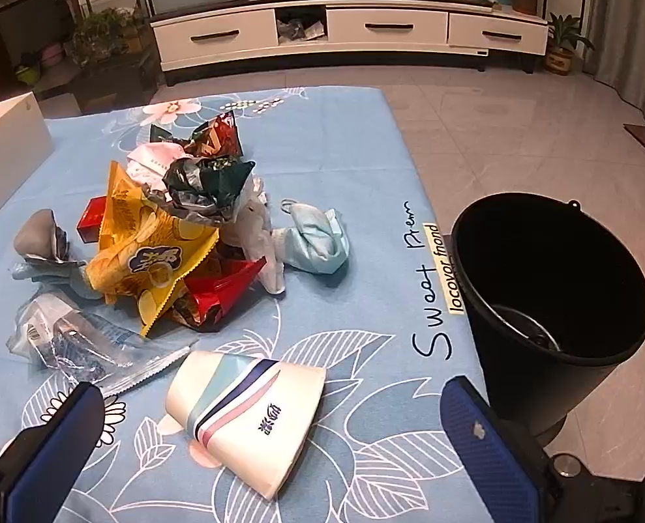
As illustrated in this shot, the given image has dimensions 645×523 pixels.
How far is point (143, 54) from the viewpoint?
1626mm

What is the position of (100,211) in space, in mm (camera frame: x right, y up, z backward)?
(-242, 57, -390)

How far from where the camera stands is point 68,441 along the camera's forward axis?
0.250 ft

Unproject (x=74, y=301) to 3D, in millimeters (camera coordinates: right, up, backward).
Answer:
(-234, -38, -329)

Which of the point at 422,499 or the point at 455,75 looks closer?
the point at 422,499

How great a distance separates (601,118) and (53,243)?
2.163m

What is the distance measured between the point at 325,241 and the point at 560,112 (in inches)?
70.96

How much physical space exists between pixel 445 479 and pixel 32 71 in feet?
11.795

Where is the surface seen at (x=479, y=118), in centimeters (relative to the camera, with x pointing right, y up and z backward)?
(63.9, 56.9, -145.3)

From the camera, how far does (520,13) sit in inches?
66.59

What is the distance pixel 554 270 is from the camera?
420 millimetres

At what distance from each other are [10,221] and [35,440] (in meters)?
0.520

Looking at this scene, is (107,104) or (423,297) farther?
(107,104)

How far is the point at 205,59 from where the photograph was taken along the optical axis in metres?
1.728

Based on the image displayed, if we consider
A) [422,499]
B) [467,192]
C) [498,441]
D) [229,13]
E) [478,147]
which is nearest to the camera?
[498,441]

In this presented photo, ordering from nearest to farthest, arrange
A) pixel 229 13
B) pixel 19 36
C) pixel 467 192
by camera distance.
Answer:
pixel 467 192 < pixel 229 13 < pixel 19 36

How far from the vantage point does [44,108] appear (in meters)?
1.969

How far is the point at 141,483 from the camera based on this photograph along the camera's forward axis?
0.219 metres

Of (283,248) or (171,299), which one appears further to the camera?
(283,248)

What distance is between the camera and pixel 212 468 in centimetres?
23.1

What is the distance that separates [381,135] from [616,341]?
0.380 metres

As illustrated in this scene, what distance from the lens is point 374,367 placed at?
283 mm

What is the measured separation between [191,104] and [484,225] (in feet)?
1.622
